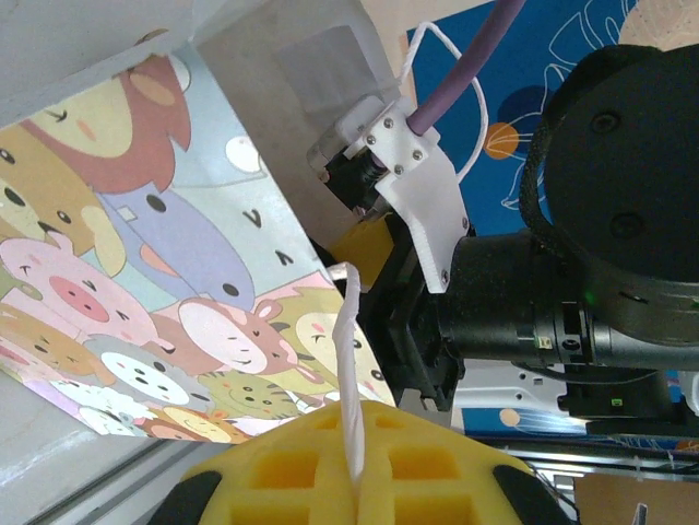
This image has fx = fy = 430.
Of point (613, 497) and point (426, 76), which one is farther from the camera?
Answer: Point (426, 76).
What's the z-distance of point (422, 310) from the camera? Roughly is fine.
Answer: 17 centimetres.
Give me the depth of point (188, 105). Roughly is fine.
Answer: 10 centimetres.
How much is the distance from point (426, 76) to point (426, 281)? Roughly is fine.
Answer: 70 centimetres.
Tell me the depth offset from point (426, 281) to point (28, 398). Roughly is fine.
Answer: 11 centimetres.
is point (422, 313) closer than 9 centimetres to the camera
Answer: No.
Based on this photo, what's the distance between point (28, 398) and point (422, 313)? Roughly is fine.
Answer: 28 centimetres.
